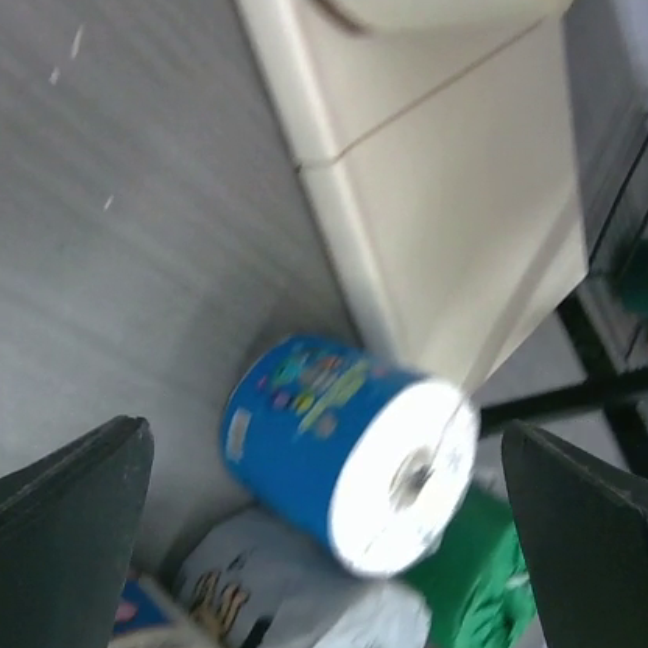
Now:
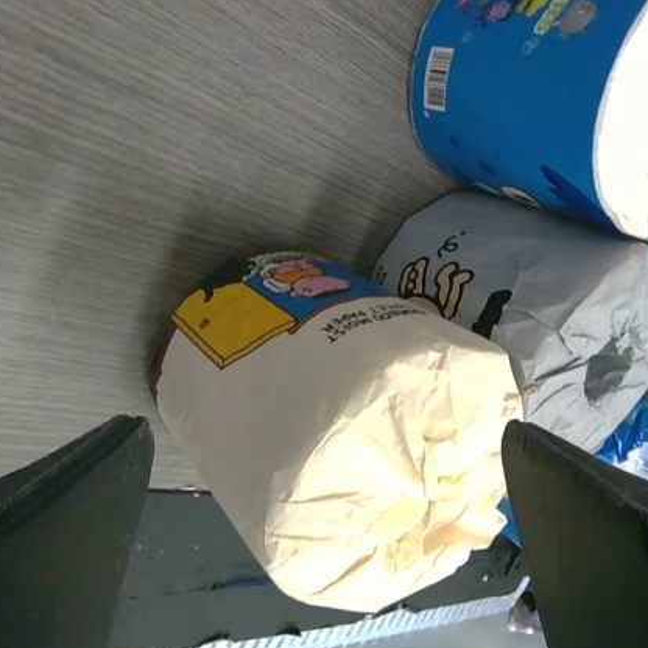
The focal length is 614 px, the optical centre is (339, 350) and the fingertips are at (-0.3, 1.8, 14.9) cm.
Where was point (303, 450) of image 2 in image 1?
out of view
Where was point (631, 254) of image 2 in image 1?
[370, 591]
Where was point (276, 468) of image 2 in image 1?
out of view
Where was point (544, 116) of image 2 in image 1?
[300, 488]
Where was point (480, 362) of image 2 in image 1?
out of view
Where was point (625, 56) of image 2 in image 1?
[352, 461]
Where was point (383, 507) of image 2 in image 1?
out of view
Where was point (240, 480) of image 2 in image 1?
out of view
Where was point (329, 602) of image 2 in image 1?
out of view
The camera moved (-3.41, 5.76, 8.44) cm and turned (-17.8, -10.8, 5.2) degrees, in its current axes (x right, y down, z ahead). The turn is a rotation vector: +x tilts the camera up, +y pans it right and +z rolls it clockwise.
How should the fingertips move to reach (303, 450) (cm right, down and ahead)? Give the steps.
In image 1: out of view, so can't triangulate
Depth ≈ 18.2 cm
Right of the camera = (x − centre x) × depth ÷ focal length = (303 − 339) × 18.2 ÷ 614 = -1.1 cm
Down from the camera = (y − centre y) × depth ÷ focal length = (450 − 350) × 18.2 ÷ 614 = 3.0 cm
Offset = (right, down, depth) − fingertips = (-1.1, 3.0, 18.2) − (-0.3, 1.8, 14.9) = (-0.8, 1.2, 3.3) cm
Between the fingers? no
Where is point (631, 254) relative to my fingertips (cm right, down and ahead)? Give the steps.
In image 1: (370, 591)
Lens distortion: small
With the camera's turn undone = (370, 591) rotated by (17.8, 10.8, -5.2) degrees = (496, 384)
Shift in x = 496 − 631 = -135 px
Pixels from centre = 496 − 339 = 157 px
Depth = (focal length × move right − pixels from centre × move ahead) ÷ shift = (614 × (-3.41) − 157 × 8.44) ÷ (-135) = (-2093.74 − 1325.08) ÷ (-135) = -3418.82 ÷ (-135) = 25.3 cm
Right of the camera ≈ 12.2 cm
Down from the camera ≈ -4.0 cm
Offset = (right, down, depth) − fingertips = (12.2, -4.0, 25.3) − (-0.3, 1.8, 14.9) = (12.5, -5.8, 10.4) cm
Between the fingers? no
